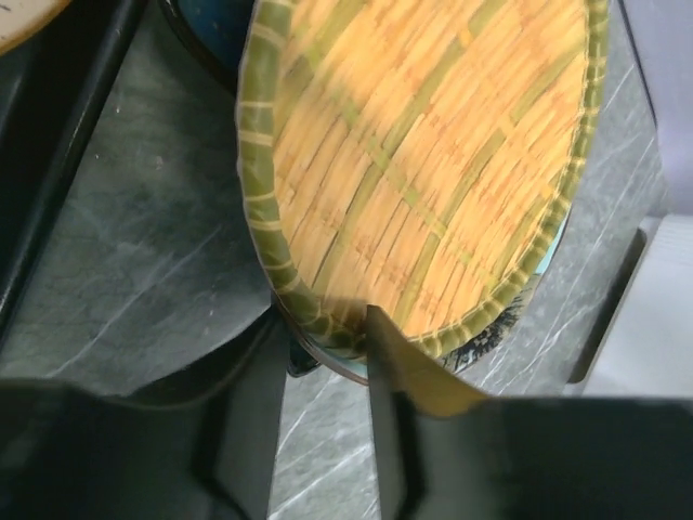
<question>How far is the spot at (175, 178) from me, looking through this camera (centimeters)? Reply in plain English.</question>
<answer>From the lens, the spot at (175, 178) is about 15.6 centimeters away.</answer>
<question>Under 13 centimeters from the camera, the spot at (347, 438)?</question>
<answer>Nope</answer>
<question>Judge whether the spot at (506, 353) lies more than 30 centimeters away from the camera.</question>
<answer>Yep</answer>
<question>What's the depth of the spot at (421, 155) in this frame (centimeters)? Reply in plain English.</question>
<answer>From the lens, the spot at (421, 155) is about 15.7 centimeters away.</answer>
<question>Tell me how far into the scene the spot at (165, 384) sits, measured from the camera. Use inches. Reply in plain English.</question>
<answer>From the lens, the spot at (165, 384) is about 3.0 inches away.</answer>
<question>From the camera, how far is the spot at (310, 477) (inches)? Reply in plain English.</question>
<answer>The spot at (310, 477) is at a depth of 10.3 inches.</answer>
